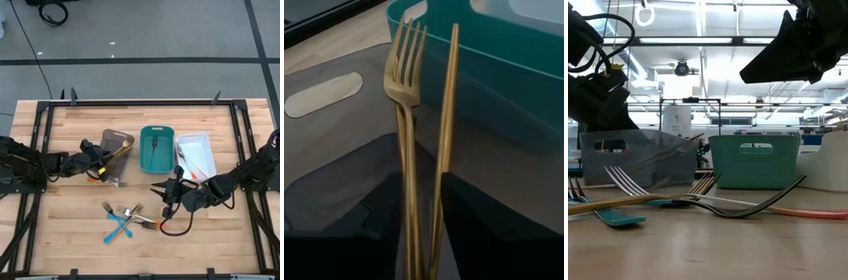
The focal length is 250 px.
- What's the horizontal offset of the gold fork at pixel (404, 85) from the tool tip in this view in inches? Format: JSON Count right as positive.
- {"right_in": -0.3}
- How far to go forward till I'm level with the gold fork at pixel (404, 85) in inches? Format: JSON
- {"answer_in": 2.3}
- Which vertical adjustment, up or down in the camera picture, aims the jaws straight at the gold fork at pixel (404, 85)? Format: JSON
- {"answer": "up"}
